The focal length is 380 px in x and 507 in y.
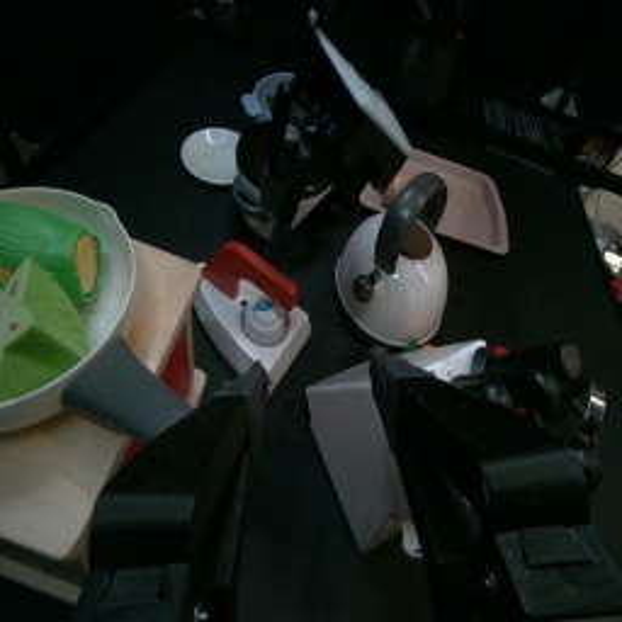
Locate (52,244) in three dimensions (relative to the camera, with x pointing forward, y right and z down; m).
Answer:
(0.213, -0.147, -0.030)

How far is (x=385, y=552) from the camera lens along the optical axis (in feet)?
1.032

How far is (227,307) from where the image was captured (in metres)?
0.371

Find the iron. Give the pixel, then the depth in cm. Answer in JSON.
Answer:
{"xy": [253, 312], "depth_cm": 35.3}

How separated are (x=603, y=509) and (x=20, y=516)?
0.481m

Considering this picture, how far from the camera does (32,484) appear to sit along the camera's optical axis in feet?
0.616

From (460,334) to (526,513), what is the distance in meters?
0.429

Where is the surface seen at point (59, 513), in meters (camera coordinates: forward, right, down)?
(0.184, -0.123, 0.073)

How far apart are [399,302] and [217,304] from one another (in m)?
0.181

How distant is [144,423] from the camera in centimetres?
18.8

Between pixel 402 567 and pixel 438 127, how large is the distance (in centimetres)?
59.6

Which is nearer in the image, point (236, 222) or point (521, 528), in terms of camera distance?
point (521, 528)

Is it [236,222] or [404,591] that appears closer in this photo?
[404,591]

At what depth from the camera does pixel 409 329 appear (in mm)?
398

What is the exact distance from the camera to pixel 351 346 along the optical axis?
16.34 inches

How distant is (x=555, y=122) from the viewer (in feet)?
2.569

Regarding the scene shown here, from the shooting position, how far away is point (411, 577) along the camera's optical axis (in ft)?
1.014

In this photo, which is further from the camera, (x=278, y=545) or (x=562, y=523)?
(x=278, y=545)
